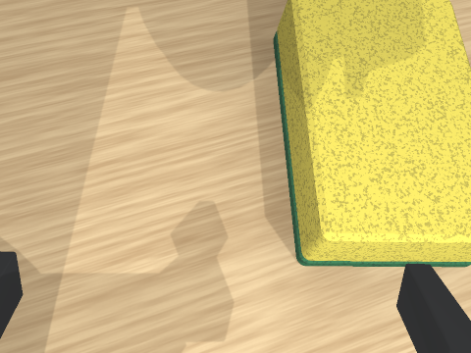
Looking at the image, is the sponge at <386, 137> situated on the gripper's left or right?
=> right
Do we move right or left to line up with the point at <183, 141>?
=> left
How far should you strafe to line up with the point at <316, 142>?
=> right by 1.4 in
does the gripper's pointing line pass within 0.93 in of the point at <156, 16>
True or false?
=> false
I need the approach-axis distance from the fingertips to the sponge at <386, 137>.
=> 3.3 in
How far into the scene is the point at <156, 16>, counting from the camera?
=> 9.5 in
